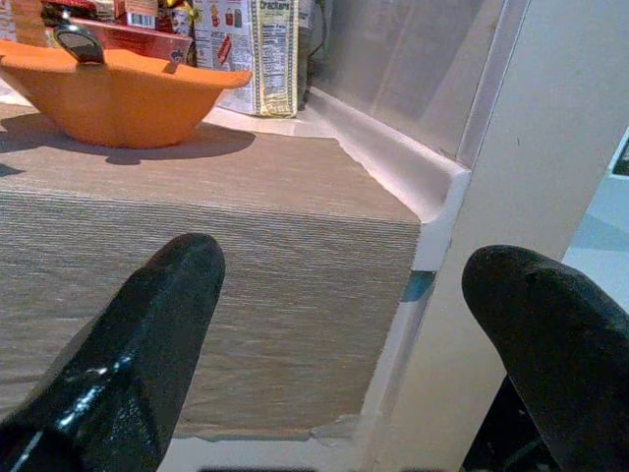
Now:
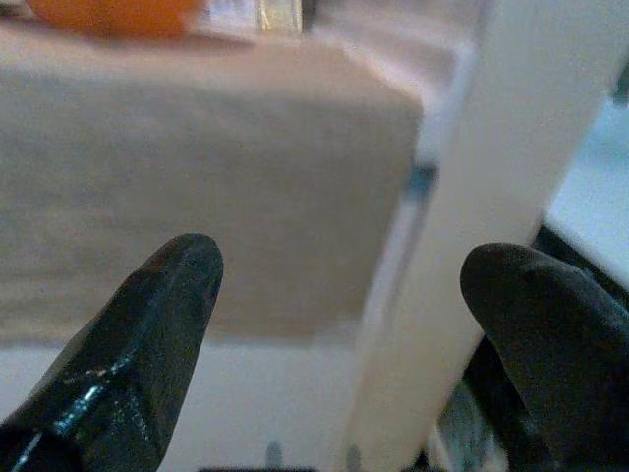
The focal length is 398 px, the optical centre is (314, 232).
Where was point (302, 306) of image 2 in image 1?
[300, 403]
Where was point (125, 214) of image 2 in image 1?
hidden
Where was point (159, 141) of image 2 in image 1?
hidden
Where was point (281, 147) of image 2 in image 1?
[284, 258]
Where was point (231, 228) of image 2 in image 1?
[232, 332]
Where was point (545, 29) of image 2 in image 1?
[531, 151]
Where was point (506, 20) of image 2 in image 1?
[495, 144]
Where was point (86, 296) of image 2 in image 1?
hidden
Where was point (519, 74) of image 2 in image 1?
[509, 188]
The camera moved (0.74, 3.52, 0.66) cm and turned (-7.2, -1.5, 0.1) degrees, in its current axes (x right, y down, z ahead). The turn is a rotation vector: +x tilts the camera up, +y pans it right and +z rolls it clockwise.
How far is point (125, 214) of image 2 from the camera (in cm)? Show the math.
Match in image 1: hidden, so can't triangulate
Depth ≈ 24.5 cm
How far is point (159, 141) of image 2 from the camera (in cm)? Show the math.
Match in image 1: hidden, so can't triangulate
Depth ≈ 22.0 cm
